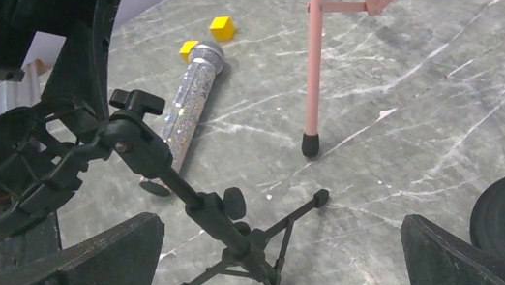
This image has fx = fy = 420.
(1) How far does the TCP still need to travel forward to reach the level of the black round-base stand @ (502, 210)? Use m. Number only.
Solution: 0.129
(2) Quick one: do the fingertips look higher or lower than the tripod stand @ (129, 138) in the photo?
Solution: lower
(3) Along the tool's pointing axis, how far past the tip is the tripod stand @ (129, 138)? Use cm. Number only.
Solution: 6.9
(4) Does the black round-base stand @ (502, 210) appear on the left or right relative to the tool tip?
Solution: right
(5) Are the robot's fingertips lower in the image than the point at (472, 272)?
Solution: no
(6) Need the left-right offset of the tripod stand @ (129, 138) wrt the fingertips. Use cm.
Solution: left 7.9
